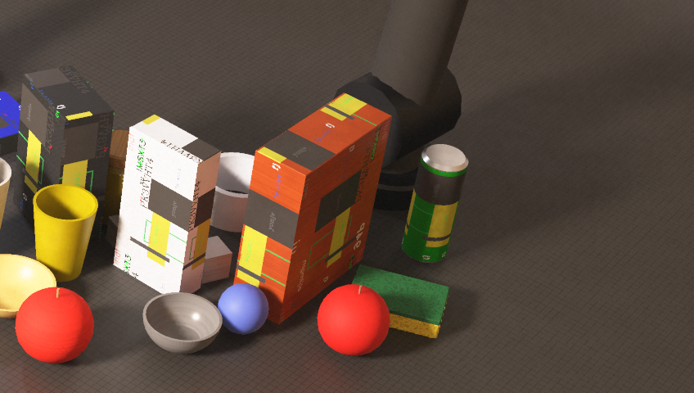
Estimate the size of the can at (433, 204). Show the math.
Actual size: about 14.0 cm
Edge pixels: (421, 262), (447, 145)
Size in the image = sqrt((447 - 421)^2 + (262 - 145)^2) = 120 px
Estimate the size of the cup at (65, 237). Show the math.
Actual size: about 10.3 cm
Edge pixels: (65, 184), (65, 281)
Size in the image = 281 - 184 = 97 px
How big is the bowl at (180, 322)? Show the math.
Actual size: about 8.3 cm
Edge pixels: (144, 322), (222, 322)
Size in the image = 222 - 144 = 78 px
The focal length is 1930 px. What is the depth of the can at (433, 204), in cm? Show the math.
Distance from the camera = focal length * actual size / size in the image = 1930 * 14.0 / 120 = 225.2 cm
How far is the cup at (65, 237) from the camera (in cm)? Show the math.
Distance from the camera = focal length * actual size / size in the image = 1930 * 10.3 / 97 = 204.9 cm
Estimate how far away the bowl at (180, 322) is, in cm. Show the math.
Distance from the camera = focal length * actual size / size in the image = 1930 * 8.3 / 78 = 205.4 cm
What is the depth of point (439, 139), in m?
2.431
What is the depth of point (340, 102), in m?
2.088
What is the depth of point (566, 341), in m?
2.127
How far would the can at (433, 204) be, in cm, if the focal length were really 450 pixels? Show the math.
Distance from the camera = focal length * actual size / size in the image = 450 * 14.0 / 120 = 52.5 cm
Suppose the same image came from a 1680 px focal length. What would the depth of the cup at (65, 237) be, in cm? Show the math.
Distance from the camera = focal length * actual size / size in the image = 1680 * 10.3 / 97 = 178.4 cm
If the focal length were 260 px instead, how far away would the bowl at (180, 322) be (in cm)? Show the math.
Distance from the camera = focal length * actual size / size in the image = 260 * 8.3 / 78 = 27.7 cm
